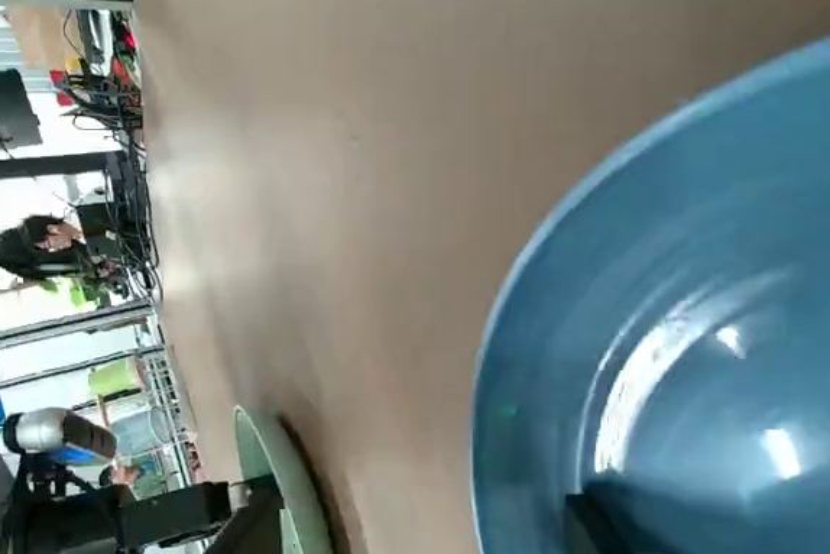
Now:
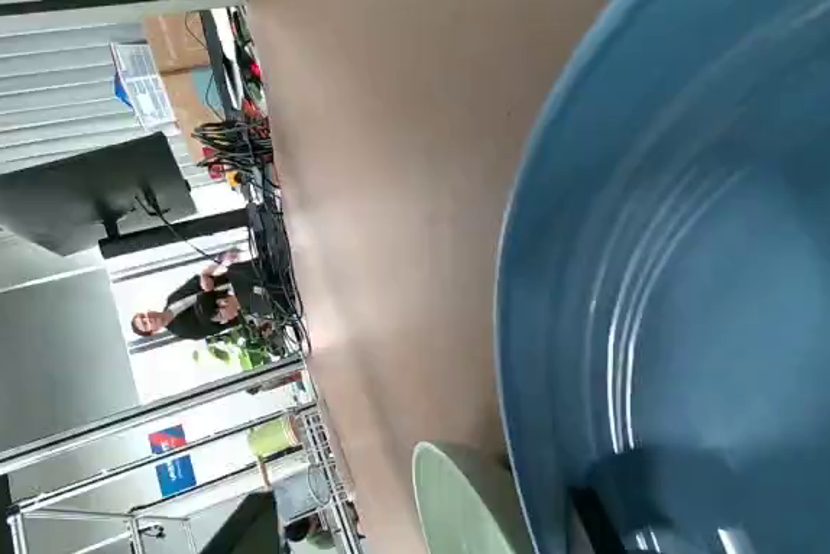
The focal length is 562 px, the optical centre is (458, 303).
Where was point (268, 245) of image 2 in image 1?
[126, 195]
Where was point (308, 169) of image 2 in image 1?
[179, 163]
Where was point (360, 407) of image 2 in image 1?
[208, 358]
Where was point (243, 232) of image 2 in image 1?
[98, 176]
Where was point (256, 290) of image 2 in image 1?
[109, 234]
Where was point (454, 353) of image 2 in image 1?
[275, 334]
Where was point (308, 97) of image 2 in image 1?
[185, 118]
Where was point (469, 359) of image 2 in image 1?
[282, 339]
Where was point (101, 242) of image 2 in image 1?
out of view
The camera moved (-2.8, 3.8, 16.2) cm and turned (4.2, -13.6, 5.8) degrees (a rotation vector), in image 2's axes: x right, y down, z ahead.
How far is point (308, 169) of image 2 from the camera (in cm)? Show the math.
Same point in image 1: (179, 163)
Lens distortion: small
Without the rotation = (179, 163) rotated by (-4.2, 13.6, -5.8) degrees = (323, 235)
Parallax in y = 235 − 169 = 66 px
Pixels from centre = 235 − 303 = -68 px
Depth = (focal length × move down − pixels from centre × move ahead) ÷ parallax = (562 × 3.8 − (-68) × 16.2) ÷ 66 = (2135.6 − (-1101.6)) ÷ 66 = 3237.2 ÷ 66 = 49.0 cm
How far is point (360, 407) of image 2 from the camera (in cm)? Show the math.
Same point in image 1: (208, 358)
Lens distortion: small
Without the rotation = (208, 358) rotated by (-4.2, 13.6, -5.8) degrees = (361, 412)
Parallax in y = 412 − 407 = 5 px, too small to triangulate
Depth ≈ 64.5 cm
